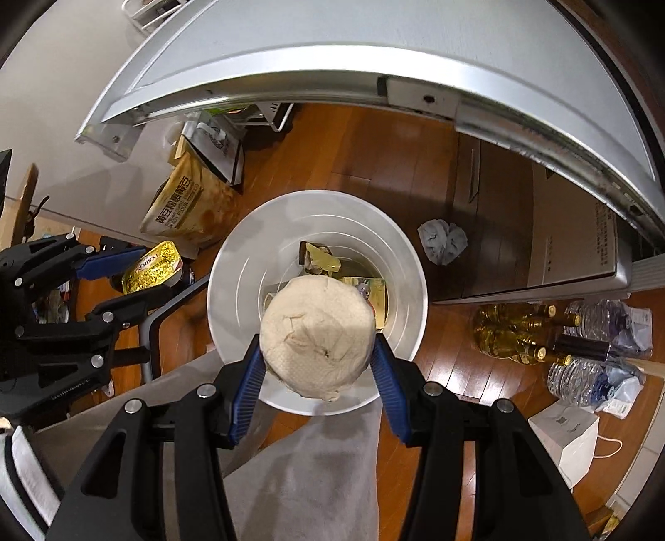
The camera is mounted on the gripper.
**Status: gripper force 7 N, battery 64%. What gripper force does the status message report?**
7 N

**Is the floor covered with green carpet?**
No, the floor is brown and looks like wood.

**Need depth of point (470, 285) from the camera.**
38 cm

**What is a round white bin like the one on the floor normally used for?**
It is normally used for holding rubbish.

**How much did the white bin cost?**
Can't tell from the photo.

